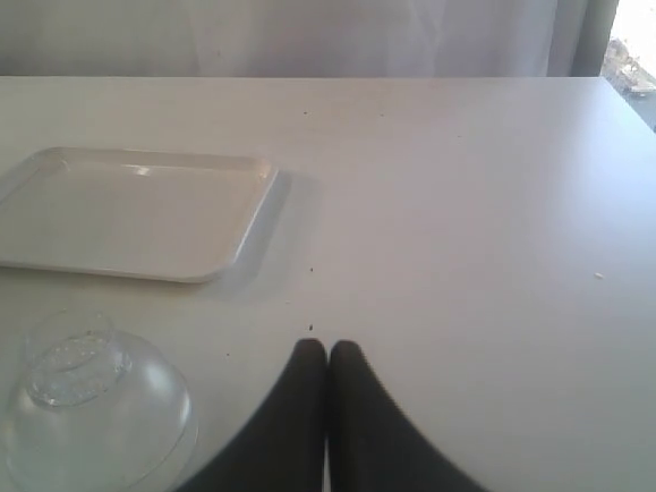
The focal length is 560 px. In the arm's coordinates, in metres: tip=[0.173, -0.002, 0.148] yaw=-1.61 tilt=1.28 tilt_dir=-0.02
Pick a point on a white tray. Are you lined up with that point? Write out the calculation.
White tray: at (136, 214)
Going straight down, the gripper lands: below the picture
Gap right in the picture ≈ -0.155 m
Gap up in the picture ≈ 0.303 m
Picture right, in the arm's axes = (cos(yaw), sin(yaw)) = (cos(-1.61), sin(-1.61)) = (-0.039, -0.999)
Picture up, in the arm's axes = (-sin(yaw), cos(yaw)) = (0.999, -0.039)
Move = gap right × picture right + gap up × picture up = -0.155 × (-0.039, -0.999) + 0.303 × (0.999, -0.039) = (0.309, 0.143) m
Target = tip + move = (0.173, -0.002) + (0.309, 0.143) = (0.482, 0.141) m
Length of the move = √(0.309² + 0.143²) = 0.340 m
Lined up (within 0.02 m)? 0.340 ≥ 0.02, so no
